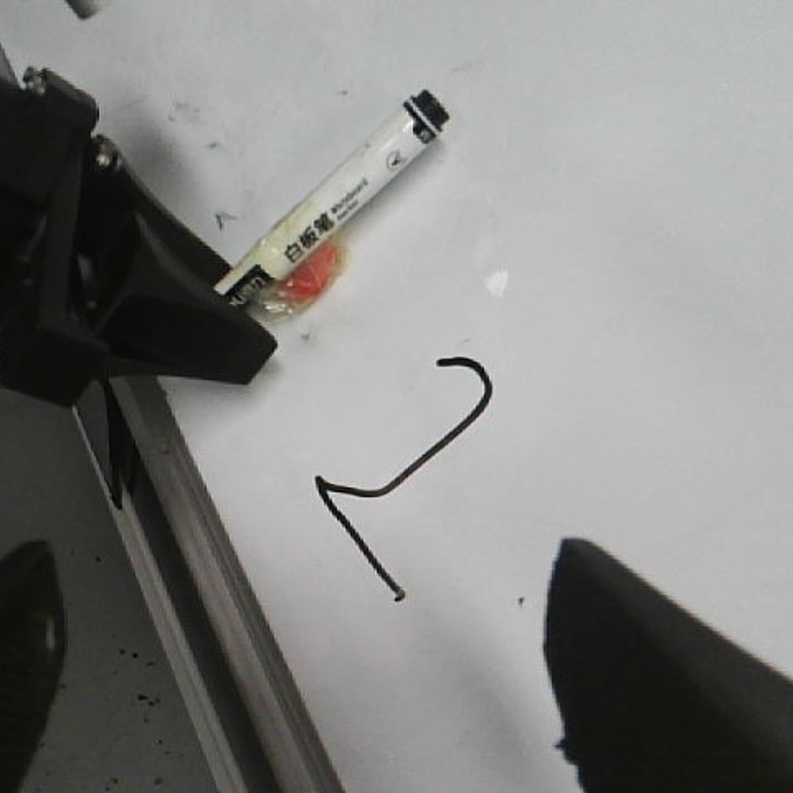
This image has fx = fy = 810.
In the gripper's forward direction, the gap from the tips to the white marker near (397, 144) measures 172 millimetres.
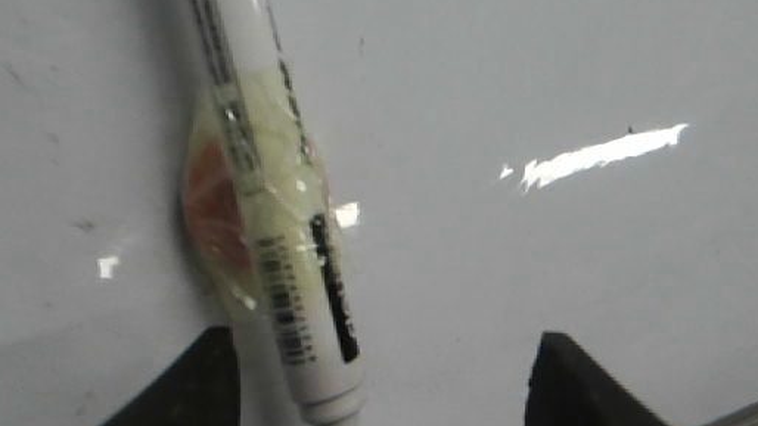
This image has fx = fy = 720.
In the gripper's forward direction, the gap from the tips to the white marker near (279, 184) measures 32 millimetres.
